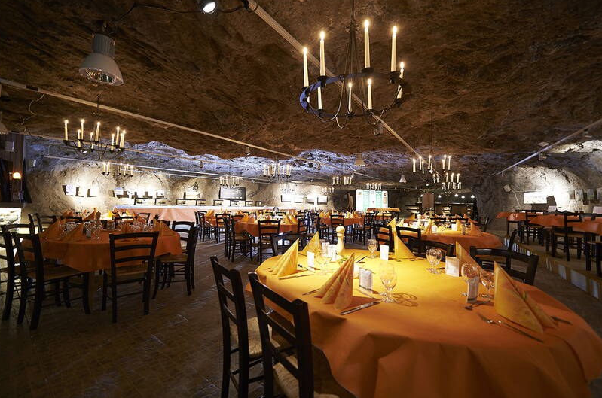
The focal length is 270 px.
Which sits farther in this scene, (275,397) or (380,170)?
(380,170)

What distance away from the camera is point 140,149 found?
33.9 ft

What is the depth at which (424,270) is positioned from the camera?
2220 mm

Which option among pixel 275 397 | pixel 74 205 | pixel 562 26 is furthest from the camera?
pixel 74 205

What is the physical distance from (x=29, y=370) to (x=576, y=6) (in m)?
6.22

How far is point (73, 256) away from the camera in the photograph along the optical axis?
320 centimetres

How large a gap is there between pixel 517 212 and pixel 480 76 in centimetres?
914

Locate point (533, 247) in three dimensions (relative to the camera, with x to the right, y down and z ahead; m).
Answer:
(6.74, 1.40, 7.71)

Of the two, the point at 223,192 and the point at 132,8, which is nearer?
the point at 132,8

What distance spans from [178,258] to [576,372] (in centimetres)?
422

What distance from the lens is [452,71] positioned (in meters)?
4.05

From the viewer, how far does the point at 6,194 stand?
9.16 metres

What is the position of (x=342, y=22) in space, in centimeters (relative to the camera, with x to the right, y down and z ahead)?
(47, -203, 303)

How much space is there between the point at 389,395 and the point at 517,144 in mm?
9694

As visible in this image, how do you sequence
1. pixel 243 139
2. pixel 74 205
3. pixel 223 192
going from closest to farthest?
pixel 243 139 < pixel 74 205 < pixel 223 192

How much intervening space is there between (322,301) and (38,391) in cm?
228

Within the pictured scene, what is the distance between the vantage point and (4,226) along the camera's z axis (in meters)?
3.39

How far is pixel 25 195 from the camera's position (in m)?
10.6

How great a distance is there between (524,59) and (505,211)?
13.5 m

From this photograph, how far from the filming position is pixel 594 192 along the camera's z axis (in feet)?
30.0

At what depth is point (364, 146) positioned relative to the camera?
8.47m

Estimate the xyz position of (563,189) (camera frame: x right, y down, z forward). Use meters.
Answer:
(10.89, -0.41, 10.98)
